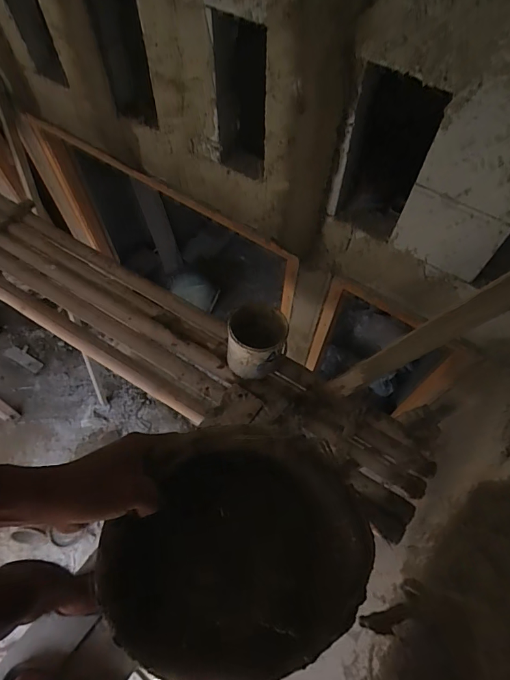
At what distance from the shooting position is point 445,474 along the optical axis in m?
1.278

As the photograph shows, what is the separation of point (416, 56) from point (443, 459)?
1.111m

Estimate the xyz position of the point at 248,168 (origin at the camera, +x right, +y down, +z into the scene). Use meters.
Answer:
(-0.020, -0.555, 1.338)

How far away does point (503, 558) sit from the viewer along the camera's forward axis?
2.270ft

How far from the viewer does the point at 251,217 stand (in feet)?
4.555

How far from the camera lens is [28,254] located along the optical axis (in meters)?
1.665

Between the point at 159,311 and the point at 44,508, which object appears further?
the point at 159,311

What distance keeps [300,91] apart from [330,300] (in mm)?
711

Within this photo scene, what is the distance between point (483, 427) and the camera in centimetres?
121.1

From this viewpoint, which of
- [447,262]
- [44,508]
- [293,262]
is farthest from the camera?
[293,262]

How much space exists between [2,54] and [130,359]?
1439 millimetres

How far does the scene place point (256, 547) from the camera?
40.5cm

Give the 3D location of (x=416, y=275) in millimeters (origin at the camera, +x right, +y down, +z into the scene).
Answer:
(449, -179, 1156)

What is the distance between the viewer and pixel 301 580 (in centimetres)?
40.4

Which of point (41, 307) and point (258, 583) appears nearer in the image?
point (258, 583)

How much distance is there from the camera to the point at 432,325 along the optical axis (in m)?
0.963

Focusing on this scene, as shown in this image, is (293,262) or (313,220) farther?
(293,262)

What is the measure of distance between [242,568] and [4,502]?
0.222 metres

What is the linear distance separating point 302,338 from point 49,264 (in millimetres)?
1058

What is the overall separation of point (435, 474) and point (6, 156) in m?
2.629

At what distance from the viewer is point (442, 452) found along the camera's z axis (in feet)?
4.415

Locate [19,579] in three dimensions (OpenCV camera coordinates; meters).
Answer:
(-0.345, 0.352, 0.609)

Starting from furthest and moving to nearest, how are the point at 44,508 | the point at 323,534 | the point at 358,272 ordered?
the point at 358,272
the point at 323,534
the point at 44,508
